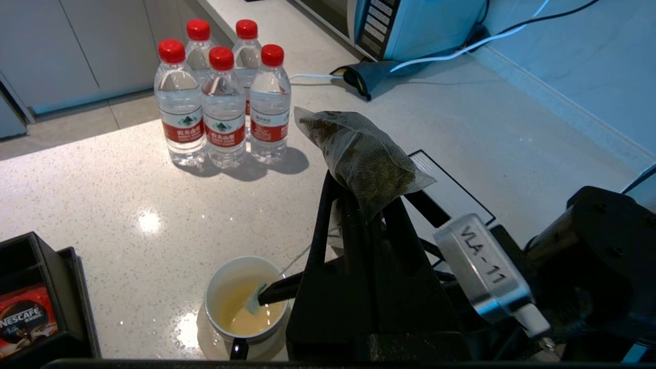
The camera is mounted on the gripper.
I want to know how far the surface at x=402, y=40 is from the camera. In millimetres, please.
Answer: approximately 754 mm
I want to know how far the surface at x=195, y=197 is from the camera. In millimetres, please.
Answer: approximately 529 mm
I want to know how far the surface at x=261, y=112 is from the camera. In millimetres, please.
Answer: approximately 503 mm
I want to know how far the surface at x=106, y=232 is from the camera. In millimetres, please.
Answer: approximately 471 mm
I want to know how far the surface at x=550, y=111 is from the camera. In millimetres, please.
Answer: approximately 839 mm
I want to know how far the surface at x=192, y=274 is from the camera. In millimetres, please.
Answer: approximately 458 mm
